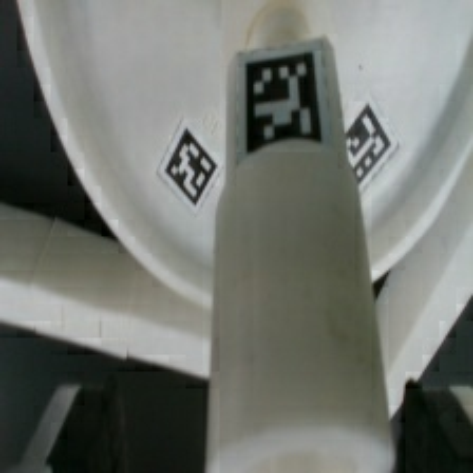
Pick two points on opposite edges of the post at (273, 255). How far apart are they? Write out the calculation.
Real span ≈ 3.7 cm
Edge pixels: (216, 255), (366, 255)
Span in the image = 366 - 216 = 150 px
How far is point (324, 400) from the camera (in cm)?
6.3
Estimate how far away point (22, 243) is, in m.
0.18
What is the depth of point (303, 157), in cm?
8.1
